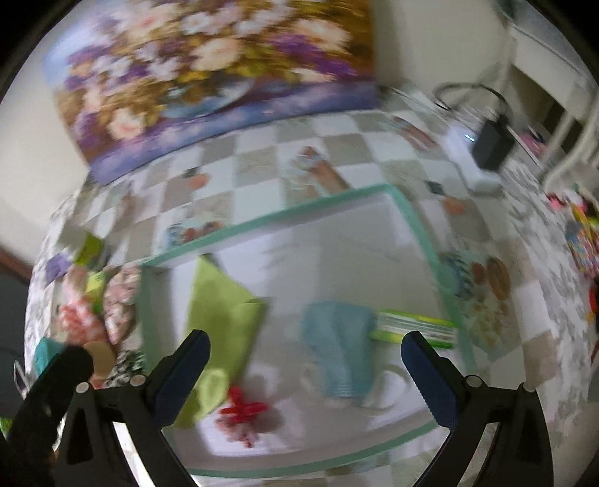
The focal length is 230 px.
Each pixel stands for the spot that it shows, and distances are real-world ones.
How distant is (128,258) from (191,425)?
9.35 inches

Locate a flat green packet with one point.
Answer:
(413, 328)

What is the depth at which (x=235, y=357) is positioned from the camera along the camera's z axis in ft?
0.623

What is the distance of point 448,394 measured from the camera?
0.059 metres

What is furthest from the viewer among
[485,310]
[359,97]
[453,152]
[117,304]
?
[359,97]

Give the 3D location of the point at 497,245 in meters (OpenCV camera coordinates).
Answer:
(0.243, -0.023, 0.212)

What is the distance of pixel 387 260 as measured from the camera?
0.713ft

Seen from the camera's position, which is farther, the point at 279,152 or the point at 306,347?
the point at 279,152

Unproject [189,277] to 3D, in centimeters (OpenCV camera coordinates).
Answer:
(-12.6, 1.5, 23.4)

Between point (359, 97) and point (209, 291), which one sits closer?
point (209, 291)

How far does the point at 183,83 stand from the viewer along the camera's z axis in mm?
243

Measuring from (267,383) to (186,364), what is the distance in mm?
124

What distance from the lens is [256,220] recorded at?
0.221m

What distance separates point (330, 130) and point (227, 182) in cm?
16.8

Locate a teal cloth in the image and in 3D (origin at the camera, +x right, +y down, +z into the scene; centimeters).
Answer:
(338, 348), at (2.8, 6.7, 17.3)

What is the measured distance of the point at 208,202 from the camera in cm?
27.4

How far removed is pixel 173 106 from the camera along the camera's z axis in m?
0.270

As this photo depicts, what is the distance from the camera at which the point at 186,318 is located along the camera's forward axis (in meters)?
0.217

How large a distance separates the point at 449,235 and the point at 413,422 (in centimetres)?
20.2
